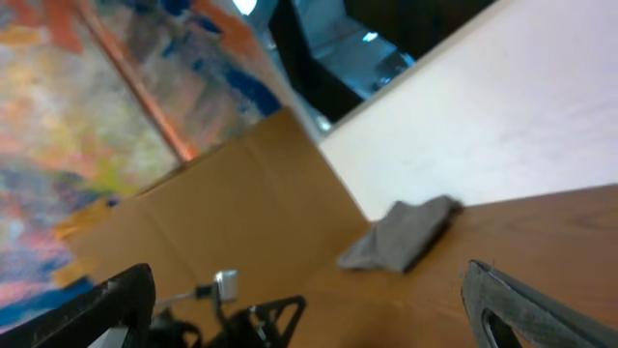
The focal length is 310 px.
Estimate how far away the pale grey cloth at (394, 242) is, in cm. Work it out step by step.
Physical size ≈ 26.7 cm
Endpoints: (368, 268), (442, 196)
Size in the image = √((442 − 368)² + (268 − 196)²) = 103 px
Depth = focal length × physical size / size in the image = 310 × 26.7 / 103 = 80.4 cm
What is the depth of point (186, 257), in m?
0.96
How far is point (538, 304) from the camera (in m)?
0.07
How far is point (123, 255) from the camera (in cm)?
90.5
